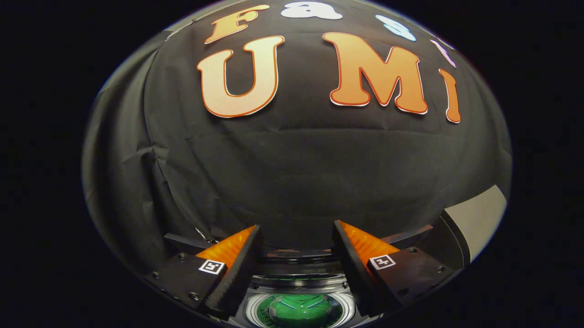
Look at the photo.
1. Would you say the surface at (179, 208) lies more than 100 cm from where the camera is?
No.
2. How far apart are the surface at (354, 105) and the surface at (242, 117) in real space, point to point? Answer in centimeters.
33.3 cm.
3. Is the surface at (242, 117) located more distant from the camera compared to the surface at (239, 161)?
No.
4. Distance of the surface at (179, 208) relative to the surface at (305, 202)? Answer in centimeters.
58.0 cm.
